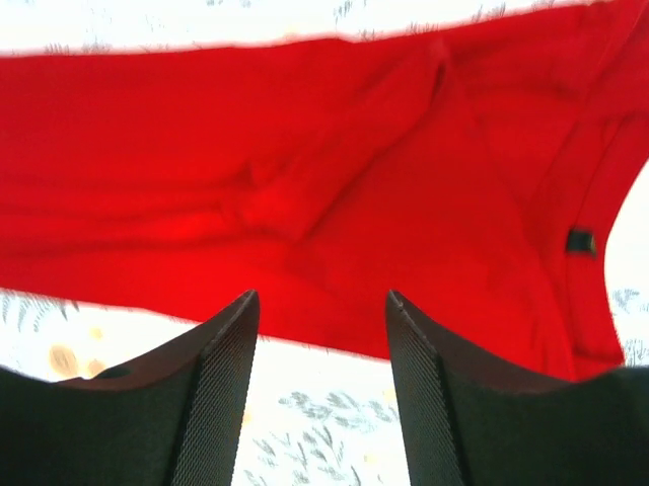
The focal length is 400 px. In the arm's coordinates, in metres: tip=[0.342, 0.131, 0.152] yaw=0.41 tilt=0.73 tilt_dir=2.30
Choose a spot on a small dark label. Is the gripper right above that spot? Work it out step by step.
Small dark label: pixel (581, 243)
Spot straight below the gripper: (373, 241)
Error right in the picture ≈ 0.127 m
Error up in the picture ≈ 0.005 m
Picture right, in the arm's axes = (cos(yaw), sin(yaw)) = (cos(0.41), sin(0.41)) = (0.917, 0.399)
Picture up, in the arm's axes = (-sin(yaw), cos(yaw)) = (-0.399, 0.917)
Move = error right × picture right + error up × picture up = 0.127 × (0.917, 0.399) + 0.005 × (-0.399, 0.917) = (0.114, 0.055) m
New position = tip + move = (0.342, 0.131) + (0.114, 0.055) = (0.456, 0.186) m
Length of the move = √(0.114² + 0.055²) = 0.127 m
Lined up (within 0.02 m)? 0.127 ≥ 0.02, so no
